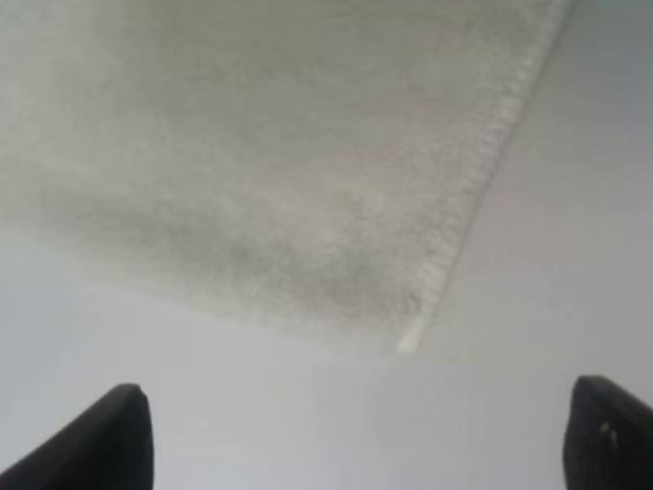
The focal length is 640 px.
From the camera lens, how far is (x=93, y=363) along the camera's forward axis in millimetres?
190

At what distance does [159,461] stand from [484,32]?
156 mm

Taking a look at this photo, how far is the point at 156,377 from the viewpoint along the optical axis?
19.1cm

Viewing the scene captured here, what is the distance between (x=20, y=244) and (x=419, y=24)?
12.2cm

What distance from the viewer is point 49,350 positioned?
0.622ft

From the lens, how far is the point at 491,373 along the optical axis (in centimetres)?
18.7

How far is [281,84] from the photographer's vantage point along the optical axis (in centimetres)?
16.6

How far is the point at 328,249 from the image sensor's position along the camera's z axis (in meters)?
0.178

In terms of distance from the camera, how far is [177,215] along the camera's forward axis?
176 mm

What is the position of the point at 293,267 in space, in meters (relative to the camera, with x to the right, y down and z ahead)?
(-0.009, 0.006, 0.179)

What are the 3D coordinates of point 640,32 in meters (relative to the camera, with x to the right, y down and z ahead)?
(0.077, -0.052, 0.160)

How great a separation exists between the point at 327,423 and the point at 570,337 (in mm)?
74

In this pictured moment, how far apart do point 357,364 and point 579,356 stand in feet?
0.206

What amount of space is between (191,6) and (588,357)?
14.4cm

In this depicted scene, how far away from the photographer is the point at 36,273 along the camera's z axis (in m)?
0.183

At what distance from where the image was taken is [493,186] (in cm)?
17.2

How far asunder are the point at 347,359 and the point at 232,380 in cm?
3.4

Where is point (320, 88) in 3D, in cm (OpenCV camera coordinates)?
(-0.2, -4.0, 16.6)
